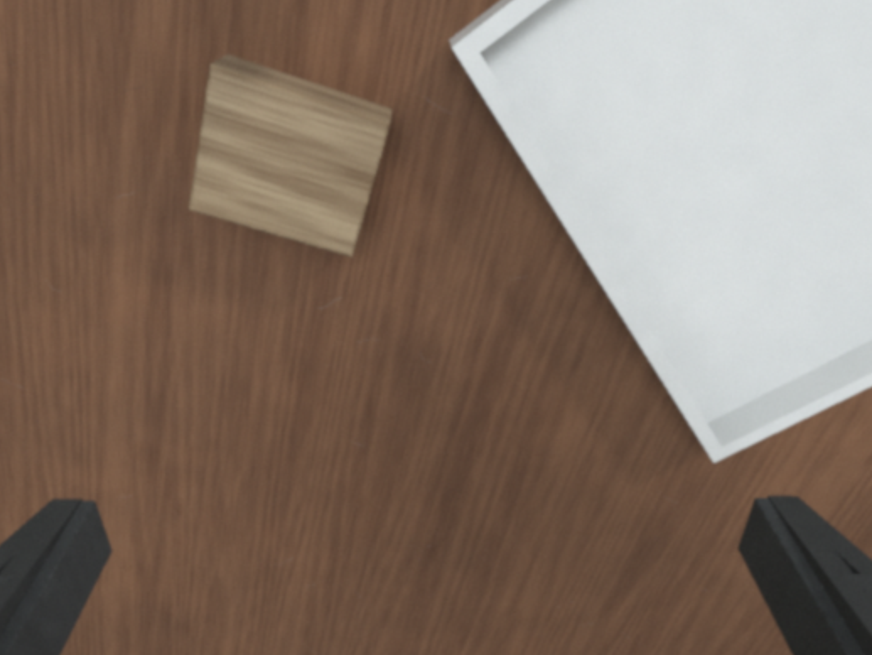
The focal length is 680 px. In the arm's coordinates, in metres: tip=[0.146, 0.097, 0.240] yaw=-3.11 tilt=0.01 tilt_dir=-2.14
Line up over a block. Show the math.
Block: at (287, 154)
Spot straight below the gripper: (418, 175)
Gap right in the image ~ -0.045 m
Gap up in the image ~ 0.014 m
Image right, in the arm's axes = (cos(yaw), sin(yaw)) = (cos(-3.11), sin(-3.11)) = (-1.000, -0.032)
Image up, in the arm's axes = (-sin(yaw), cos(yaw)) = (0.032, -1.000)
Move = gap right * image right + gap up * image up = -0.045 * (-1.000, -0.032) + 0.014 * (0.032, -1.000) = (0.045, -0.013) m
New position = tip + move = (0.146, 0.097) + (0.045, -0.013) = (0.191, 0.084) m
Distance to move = sqrt(0.045**2 + (-0.013)**2) = 0.047 m
Already lined up (within 0.02 m)? 0.047 >= 0.02, so no
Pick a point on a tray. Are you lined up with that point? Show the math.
Tray: at (746, 164)
Spot straight below the gripper: (418, 175)
Gap right in the image ~ 0.124 m
Gap up in the image ~ 0.004 m
Image right, in the arm's axes = (cos(yaw), sin(yaw)) = (cos(-3.11), sin(-3.11)) = (-1.000, -0.032)
Image up, in the arm's axes = (-sin(yaw), cos(yaw)) = (0.032, -1.000)
Move = gap right * image right + gap up * image up = 0.124 * (-1.000, -0.032) + 0.004 * (0.032, -1.000) = (-0.124, -0.008) m
New position = tip + move = (0.146, 0.097) + (-0.124, -0.008) = (0.022, 0.089) m
Distance to move = sqrt((-0.124)**2 + (-0.008)**2) = 0.124 m
Lined up (within 0.02 m)? 0.124 >= 0.02, so no
